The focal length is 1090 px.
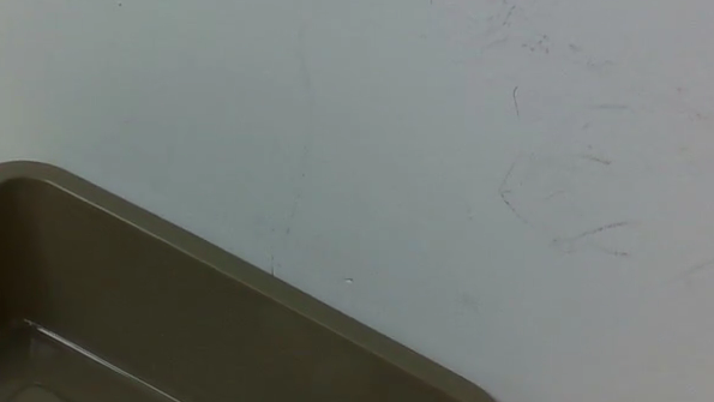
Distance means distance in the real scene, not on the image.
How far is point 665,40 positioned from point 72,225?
31.0 centimetres

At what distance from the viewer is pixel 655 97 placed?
0.426 meters

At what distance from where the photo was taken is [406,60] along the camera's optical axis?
45.9 centimetres

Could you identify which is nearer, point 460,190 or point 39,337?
point 460,190

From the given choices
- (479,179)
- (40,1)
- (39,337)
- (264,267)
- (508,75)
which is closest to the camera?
(508,75)

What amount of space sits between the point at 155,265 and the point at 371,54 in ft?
0.564

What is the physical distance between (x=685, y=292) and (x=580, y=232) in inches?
1.94

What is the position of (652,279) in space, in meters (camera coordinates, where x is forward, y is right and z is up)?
(0.469, 0.124, -0.033)

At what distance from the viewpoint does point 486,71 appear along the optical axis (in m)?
0.447

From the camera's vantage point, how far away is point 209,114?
514 millimetres

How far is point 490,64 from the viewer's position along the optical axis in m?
0.445

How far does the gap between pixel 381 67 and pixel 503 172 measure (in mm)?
69

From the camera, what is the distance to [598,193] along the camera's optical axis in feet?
1.501

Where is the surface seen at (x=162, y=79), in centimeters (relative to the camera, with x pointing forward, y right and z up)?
(51.4, -9.3, 5.8)

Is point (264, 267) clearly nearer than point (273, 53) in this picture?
No

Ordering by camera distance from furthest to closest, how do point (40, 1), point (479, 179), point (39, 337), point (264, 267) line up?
point (39, 337) > point (264, 267) > point (40, 1) > point (479, 179)

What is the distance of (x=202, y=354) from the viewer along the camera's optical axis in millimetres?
567

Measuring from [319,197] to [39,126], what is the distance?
0.160 m

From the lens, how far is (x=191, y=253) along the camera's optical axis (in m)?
0.545

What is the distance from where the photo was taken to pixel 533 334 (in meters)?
0.509

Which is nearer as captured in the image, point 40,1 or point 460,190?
point 460,190

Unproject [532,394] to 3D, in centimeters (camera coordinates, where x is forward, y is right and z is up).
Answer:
(52.8, 8.3, -9.3)

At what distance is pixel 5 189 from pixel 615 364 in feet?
1.029
